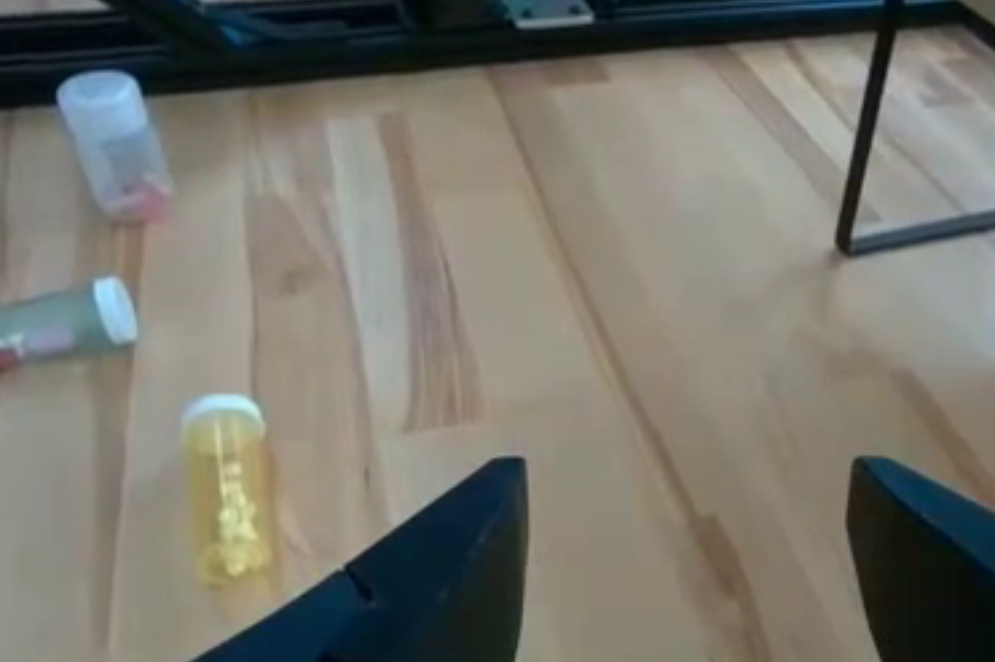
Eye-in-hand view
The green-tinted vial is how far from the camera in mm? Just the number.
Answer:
331
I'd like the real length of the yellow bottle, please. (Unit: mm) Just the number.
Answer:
63
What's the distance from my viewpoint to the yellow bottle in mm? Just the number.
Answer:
296
